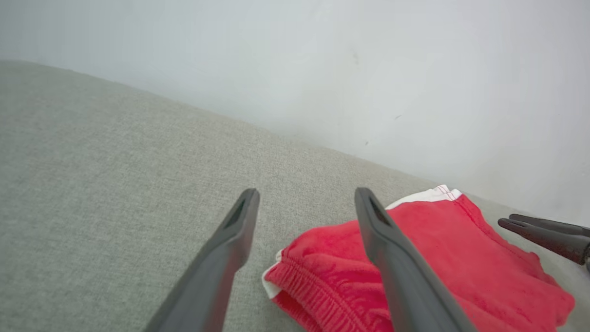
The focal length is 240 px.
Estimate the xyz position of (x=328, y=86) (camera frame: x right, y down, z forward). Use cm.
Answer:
(6.9, -16.5, 49.0)

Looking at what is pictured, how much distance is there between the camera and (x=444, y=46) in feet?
1.424

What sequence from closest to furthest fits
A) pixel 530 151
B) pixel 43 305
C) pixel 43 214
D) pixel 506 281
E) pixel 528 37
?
pixel 43 305 → pixel 43 214 → pixel 506 281 → pixel 528 37 → pixel 530 151

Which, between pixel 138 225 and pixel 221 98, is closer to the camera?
pixel 138 225

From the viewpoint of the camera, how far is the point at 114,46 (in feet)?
1.506

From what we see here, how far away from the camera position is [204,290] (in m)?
0.064

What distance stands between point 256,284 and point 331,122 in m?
0.439

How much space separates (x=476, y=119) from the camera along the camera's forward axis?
1.718ft

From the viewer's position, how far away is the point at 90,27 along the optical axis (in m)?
0.439

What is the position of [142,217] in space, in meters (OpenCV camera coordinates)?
(-0.105, 0.036, 0.166)

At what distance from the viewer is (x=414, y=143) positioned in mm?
571

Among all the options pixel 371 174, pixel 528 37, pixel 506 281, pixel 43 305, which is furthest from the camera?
pixel 528 37

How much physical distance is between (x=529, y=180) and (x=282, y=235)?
0.793 metres

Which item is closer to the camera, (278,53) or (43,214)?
(43,214)

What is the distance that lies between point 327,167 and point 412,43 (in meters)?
0.324

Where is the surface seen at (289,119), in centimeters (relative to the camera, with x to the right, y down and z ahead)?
(-1.3, -10.6, 54.3)

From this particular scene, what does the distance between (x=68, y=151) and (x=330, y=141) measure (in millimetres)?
472

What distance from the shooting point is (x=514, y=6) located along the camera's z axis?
1.261 ft

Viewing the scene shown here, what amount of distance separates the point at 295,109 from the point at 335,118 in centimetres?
9.3

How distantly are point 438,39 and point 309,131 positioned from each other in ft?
1.023

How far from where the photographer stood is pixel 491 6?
388 millimetres

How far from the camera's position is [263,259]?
0.172 meters

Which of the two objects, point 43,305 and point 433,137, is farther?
point 433,137
